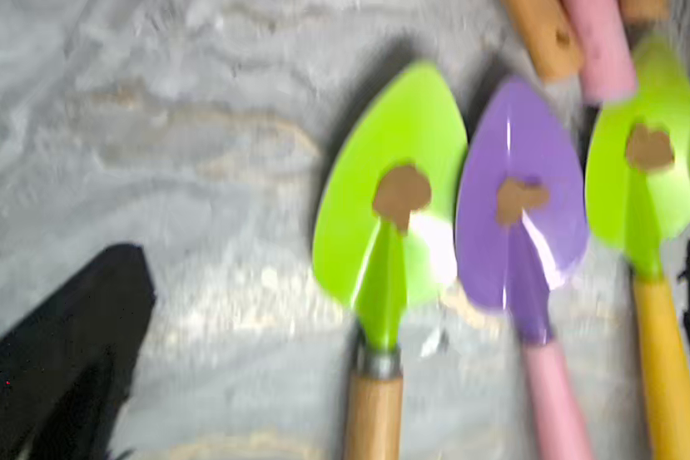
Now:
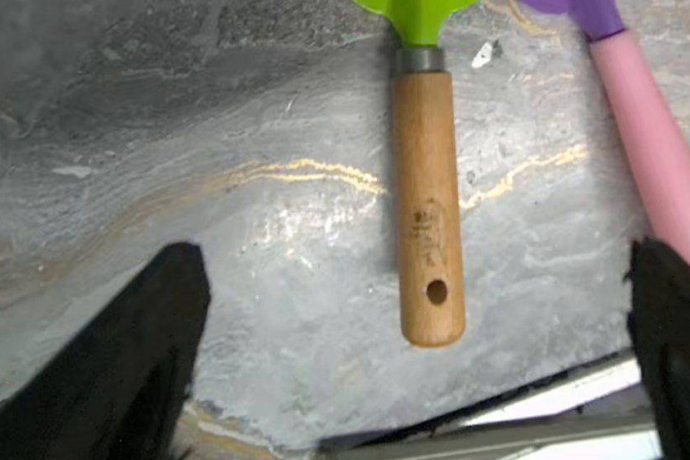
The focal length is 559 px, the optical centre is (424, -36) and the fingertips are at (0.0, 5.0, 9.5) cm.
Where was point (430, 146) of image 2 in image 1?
[378, 450]
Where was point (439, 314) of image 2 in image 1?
out of view
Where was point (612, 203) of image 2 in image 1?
out of view
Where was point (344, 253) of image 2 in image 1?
out of view
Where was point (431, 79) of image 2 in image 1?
[387, 388]
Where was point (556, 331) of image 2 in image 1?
out of view
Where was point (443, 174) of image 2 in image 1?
out of view
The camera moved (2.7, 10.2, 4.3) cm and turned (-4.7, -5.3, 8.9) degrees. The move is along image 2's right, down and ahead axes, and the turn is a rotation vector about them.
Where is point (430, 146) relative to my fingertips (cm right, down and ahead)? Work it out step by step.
Match in image 1: (378, 450)
Lens distortion: small, but non-square pixels can throw off triangulation
Depth ≈ 19.1 cm
Right of the camera ≈ 0.2 cm
Down from the camera ≈ 5.9 cm
From the fingertips = (right, down, depth) - fingertips = (0.2, 5.9, 19.1) - (0.0, 5.0, 9.5) = (0.2, 0.9, 9.6) cm
Between the fingers? no
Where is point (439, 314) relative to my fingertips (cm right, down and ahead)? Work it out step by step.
Match in image 1: out of view, so can't triangulate
Depth ≈ 17.9 cm
Right of the camera ≈ 0.5 cm
Down from the camera ≈ 10.5 cm
From the fingertips = (right, down, depth) - fingertips = (0.5, 10.5, 17.9) - (0.0, 5.0, 9.5) = (0.5, 5.5, 8.4) cm
Between the fingers? no
